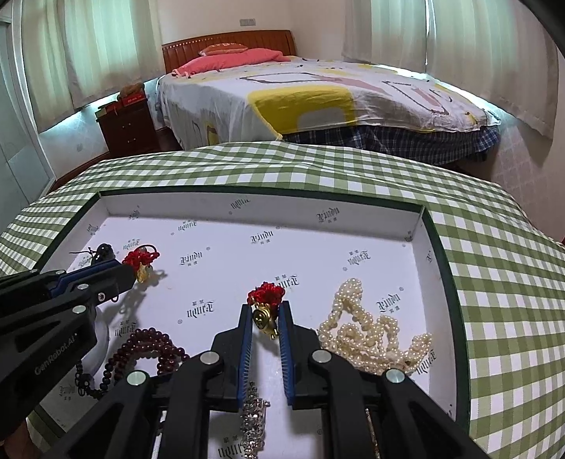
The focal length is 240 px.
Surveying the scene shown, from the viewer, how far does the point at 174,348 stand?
0.115m

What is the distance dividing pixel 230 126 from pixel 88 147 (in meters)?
2.273

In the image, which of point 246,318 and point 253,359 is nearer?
point 246,318

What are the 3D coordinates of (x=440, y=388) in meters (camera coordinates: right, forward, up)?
(0.089, 0.087, -0.082)

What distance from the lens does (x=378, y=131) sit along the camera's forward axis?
0.489 meters

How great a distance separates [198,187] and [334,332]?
0.156m

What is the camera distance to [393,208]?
6.79 inches

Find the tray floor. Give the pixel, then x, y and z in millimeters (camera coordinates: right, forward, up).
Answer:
(233,254), at (-38, 180, -19)

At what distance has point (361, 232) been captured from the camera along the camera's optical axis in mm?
190

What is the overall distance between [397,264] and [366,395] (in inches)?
5.04

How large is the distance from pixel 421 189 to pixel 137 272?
33.2 centimetres

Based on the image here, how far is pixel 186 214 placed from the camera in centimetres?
21.3

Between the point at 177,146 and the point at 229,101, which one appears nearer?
the point at 229,101

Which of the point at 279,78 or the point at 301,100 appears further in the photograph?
the point at 279,78

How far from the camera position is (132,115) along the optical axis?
1.518 meters

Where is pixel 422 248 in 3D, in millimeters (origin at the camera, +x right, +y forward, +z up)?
(107, 159, -12)

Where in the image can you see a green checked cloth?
(506,297)

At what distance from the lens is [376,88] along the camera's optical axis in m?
0.546

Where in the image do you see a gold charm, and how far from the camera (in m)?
[264,314], 0.116 m

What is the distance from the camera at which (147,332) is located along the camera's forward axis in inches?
4.72

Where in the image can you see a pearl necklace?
(366, 336)
